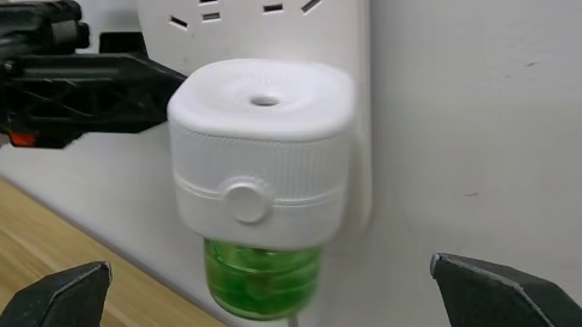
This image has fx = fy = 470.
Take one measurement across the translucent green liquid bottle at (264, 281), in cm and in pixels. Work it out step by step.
Physical size ~ 4.2 cm
Endpoints: (206, 277), (316, 286)
Size in the image = sqrt((316 - 206)**2 + (286 - 277)**2) = 110 px
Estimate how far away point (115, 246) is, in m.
0.527
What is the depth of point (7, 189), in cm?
61.7
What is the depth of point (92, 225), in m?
0.541
